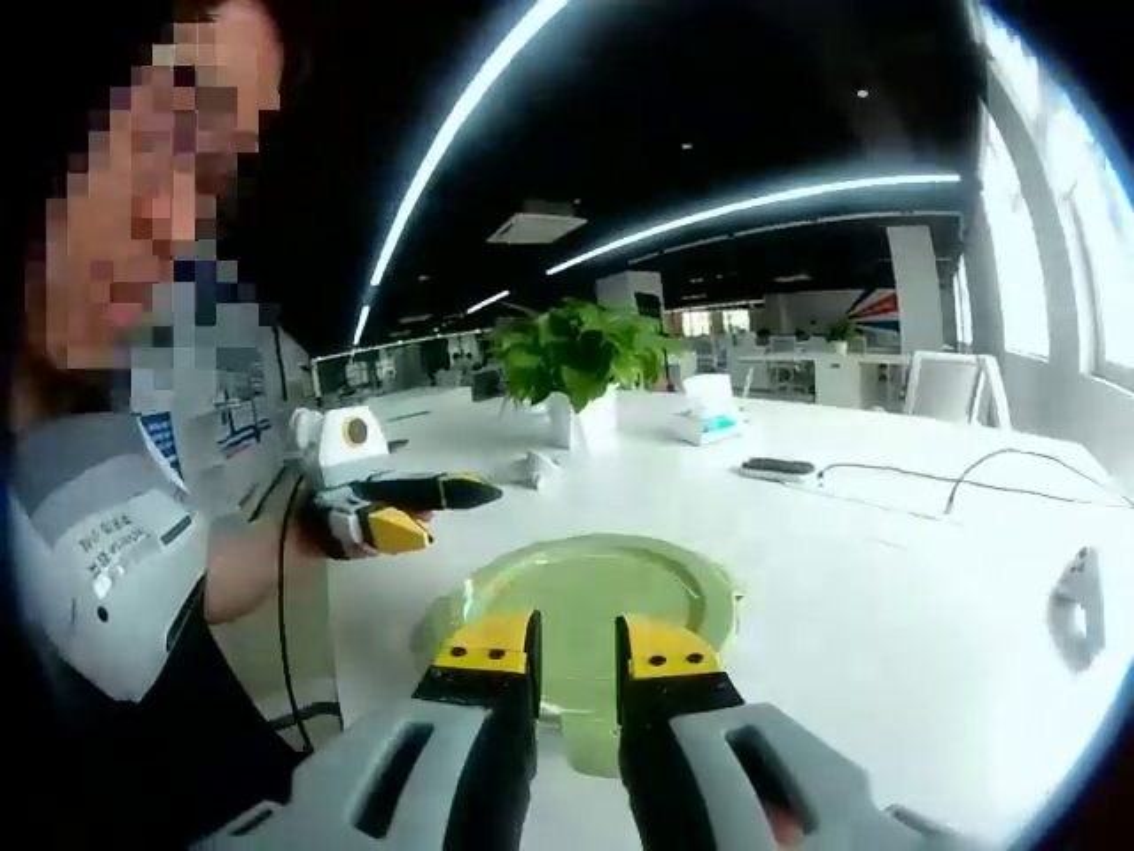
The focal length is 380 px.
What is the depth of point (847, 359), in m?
2.38
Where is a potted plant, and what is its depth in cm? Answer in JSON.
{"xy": [567, 357], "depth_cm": 67.5}
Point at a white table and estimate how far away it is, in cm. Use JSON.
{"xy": [888, 585], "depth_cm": 23.4}
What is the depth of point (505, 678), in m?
0.07
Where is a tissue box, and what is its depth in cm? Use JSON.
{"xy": [709, 419], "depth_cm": 70.8}
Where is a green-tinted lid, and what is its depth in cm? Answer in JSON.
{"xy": [594, 594], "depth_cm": 21.7}
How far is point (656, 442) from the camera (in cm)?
78.5
